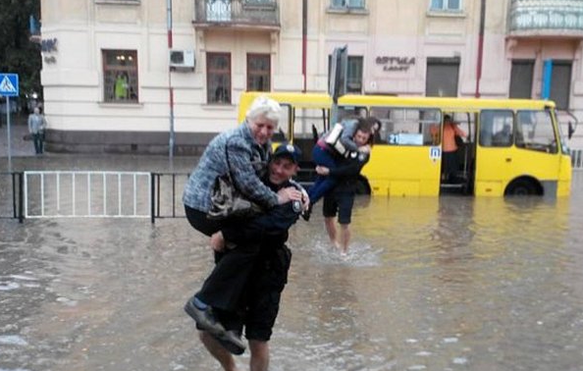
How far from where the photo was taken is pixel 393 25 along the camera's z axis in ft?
78.9

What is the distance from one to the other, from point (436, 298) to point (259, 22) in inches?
707

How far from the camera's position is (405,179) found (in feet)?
47.6

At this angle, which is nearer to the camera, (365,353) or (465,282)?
(365,353)

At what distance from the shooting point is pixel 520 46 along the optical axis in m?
24.1

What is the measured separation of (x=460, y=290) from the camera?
7.13m

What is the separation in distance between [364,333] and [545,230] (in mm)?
5973

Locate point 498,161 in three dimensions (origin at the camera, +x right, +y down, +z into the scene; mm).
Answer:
(4422, -515, 14523)

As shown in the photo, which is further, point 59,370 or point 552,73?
point 552,73

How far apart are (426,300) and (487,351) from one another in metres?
1.42

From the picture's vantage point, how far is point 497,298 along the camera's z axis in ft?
22.3

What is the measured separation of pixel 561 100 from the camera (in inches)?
970

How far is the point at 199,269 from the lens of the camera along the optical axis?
26.1 ft

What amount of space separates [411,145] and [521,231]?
4.27m

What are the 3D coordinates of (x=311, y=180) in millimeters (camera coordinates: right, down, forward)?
(437, -117, 14808)

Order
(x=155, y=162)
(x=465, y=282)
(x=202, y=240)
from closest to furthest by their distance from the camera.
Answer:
1. (x=465, y=282)
2. (x=202, y=240)
3. (x=155, y=162)

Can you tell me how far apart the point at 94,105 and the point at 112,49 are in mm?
2030

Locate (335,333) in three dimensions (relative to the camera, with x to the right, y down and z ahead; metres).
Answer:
(0.37, 1.26, 5.81)

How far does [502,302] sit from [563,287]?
1042mm

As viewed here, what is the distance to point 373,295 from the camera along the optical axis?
6916 millimetres

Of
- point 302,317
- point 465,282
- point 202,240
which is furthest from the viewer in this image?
point 202,240

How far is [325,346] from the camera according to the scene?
216 inches

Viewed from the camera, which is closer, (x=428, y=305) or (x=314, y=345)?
(x=314, y=345)
